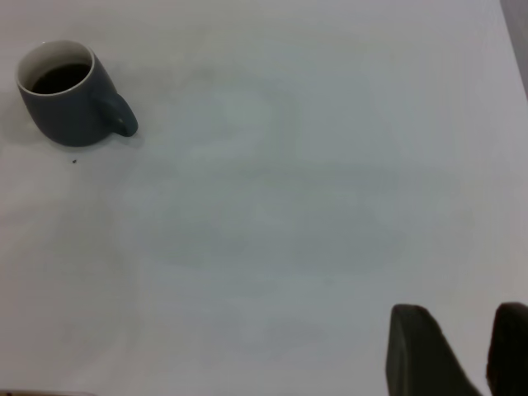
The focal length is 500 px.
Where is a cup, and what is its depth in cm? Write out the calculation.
Position in the image: (69, 111)
Opposite edges: (35, 123), (108, 76)
Span in pixels = √((108 - 35)² + (123 - 76)²) = 87 px
Actual span ≈ 9.8 cm
Depth = focal length · actual span / span in pixels = 500 · 9.8 / 87 = 56.3 cm
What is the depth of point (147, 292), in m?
0.49
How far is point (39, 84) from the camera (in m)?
0.55
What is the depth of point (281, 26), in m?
0.67
